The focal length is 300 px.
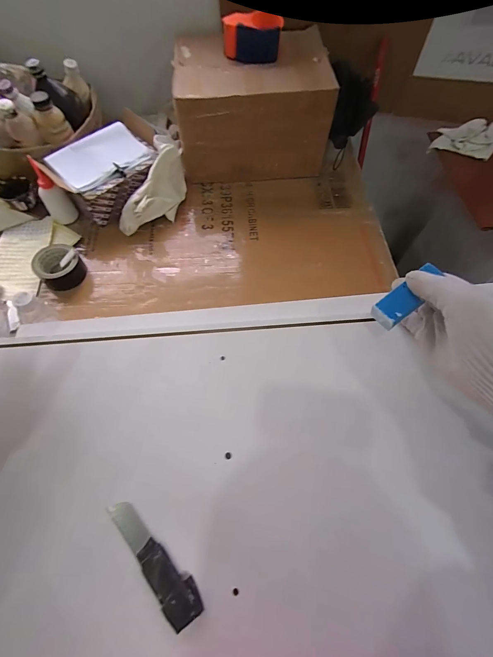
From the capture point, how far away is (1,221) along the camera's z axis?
725mm

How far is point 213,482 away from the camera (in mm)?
262

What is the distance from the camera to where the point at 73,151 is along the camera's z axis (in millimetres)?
703

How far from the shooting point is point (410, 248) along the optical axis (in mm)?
1409

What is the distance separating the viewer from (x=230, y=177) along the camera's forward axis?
854 mm

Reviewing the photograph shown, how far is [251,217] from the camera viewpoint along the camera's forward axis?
0.804 metres

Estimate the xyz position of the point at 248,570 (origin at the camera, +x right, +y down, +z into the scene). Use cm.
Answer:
(0.2, 18.9, 23.5)

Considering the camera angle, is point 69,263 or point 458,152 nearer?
point 69,263

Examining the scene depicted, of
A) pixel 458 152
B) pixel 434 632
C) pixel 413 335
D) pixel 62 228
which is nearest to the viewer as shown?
pixel 434 632

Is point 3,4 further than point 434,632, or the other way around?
point 3,4

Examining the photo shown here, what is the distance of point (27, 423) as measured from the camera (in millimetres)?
280

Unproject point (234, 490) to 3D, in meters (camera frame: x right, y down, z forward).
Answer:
(-0.010, 0.140, 0.260)

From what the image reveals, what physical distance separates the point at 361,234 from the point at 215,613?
2.532 ft

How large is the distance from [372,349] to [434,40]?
965 mm

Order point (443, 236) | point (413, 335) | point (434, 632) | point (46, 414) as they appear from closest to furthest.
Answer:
point (434, 632) → point (46, 414) → point (413, 335) → point (443, 236)

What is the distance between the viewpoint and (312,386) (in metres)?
0.306

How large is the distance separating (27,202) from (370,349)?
851mm

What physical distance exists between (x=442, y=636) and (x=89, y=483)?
294 millimetres

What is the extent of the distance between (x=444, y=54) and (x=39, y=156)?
1073 mm

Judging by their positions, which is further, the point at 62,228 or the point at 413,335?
the point at 62,228

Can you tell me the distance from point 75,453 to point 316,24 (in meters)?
1.064

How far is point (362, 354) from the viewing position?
324mm

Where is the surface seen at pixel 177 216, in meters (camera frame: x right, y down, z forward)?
(-0.182, -0.295, 0.796)
